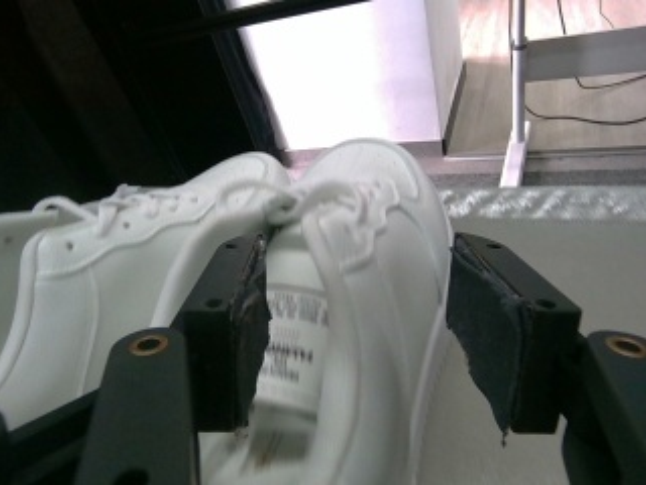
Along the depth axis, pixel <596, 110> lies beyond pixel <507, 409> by 5.4 ft.
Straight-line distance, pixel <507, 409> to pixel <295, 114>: 6.3 ft.
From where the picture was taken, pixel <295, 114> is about 6.2 ft away.
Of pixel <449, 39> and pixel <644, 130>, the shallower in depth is pixel <644, 130>.
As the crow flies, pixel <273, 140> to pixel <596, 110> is 4.3 ft.
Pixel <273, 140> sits 6.2 ft from the camera.
